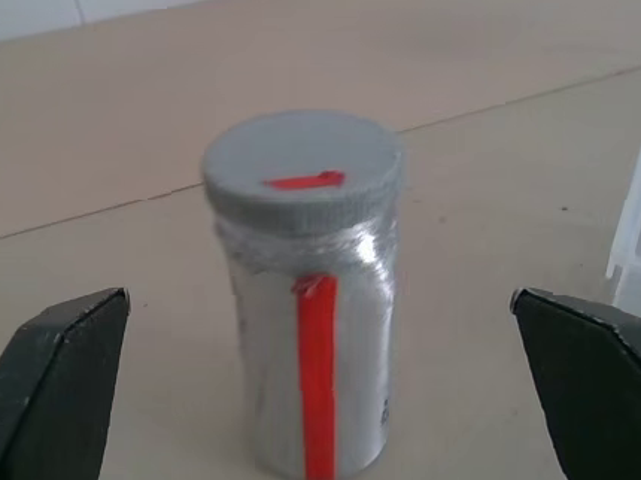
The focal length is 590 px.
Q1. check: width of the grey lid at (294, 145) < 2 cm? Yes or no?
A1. No.

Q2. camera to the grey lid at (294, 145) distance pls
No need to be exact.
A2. 6 in.

